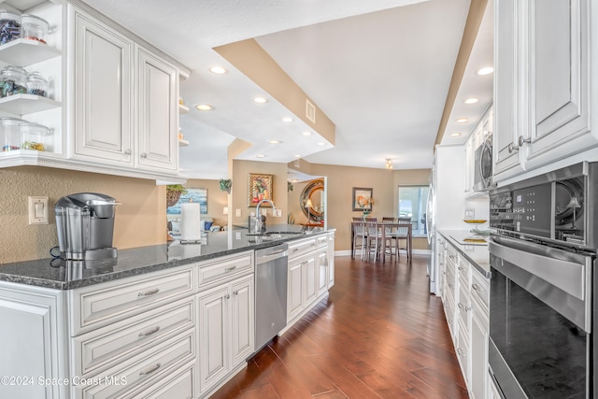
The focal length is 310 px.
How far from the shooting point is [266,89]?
8.22 feet

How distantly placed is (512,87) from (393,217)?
26.2 feet

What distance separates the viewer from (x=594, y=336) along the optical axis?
594 mm

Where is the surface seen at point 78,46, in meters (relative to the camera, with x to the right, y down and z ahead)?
(-1.05, -0.73, 1.49)

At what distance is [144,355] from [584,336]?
5.06ft

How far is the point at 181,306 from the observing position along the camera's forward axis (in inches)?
64.4

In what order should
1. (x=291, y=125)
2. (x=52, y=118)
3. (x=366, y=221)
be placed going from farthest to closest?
(x=366, y=221), (x=291, y=125), (x=52, y=118)

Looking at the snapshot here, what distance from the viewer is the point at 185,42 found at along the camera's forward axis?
1.86m

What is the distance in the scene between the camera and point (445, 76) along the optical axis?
292cm

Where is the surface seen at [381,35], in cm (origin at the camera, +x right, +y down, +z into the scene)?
(60, -119, 227)

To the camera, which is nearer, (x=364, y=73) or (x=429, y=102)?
(x=364, y=73)

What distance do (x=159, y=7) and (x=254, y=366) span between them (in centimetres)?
233

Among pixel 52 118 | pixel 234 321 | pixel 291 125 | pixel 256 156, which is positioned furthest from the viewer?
pixel 256 156

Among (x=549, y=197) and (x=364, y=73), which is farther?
(x=364, y=73)

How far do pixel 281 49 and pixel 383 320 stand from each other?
2759mm

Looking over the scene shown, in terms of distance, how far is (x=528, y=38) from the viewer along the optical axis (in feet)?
3.08

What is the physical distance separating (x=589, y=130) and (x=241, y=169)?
5074mm

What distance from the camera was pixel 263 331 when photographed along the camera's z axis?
98.0 inches

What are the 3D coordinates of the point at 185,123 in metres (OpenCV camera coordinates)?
(-1.66, -1.11, 4.60)

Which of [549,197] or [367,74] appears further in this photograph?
[367,74]

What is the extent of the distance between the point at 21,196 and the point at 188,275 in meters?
0.90

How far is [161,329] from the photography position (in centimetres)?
151

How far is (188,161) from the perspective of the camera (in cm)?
804
